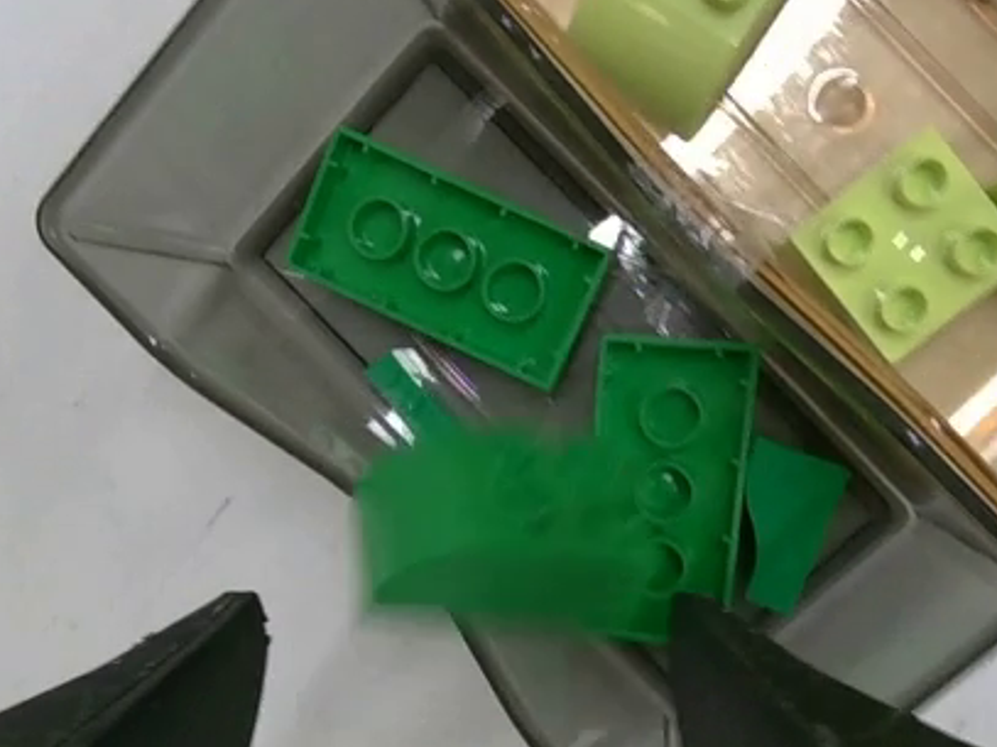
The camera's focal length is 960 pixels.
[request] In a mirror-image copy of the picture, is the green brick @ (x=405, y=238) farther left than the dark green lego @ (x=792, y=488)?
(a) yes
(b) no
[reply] b
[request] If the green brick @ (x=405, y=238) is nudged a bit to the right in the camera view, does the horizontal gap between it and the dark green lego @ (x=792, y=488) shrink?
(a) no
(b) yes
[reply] b
